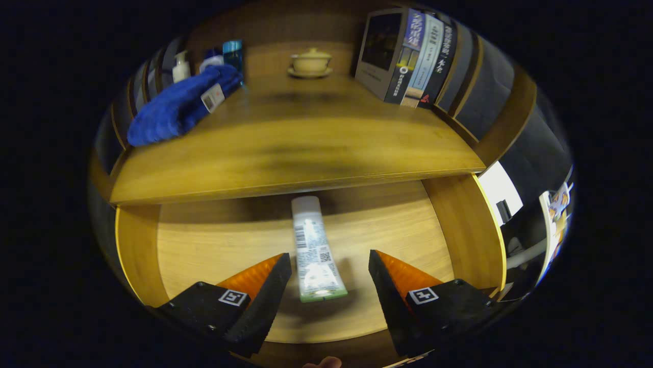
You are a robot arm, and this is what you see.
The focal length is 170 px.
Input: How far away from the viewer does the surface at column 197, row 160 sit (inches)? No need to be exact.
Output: Around 5 inches.
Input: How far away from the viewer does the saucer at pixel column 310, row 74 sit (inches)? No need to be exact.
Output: Around 10 inches.
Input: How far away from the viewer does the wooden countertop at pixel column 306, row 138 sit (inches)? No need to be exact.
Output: Around 6 inches.
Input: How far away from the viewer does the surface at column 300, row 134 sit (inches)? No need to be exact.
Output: Around 6 inches.
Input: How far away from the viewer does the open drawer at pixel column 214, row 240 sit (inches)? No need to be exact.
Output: Around 7 inches.
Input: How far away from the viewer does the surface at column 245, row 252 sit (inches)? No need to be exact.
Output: Around 7 inches.
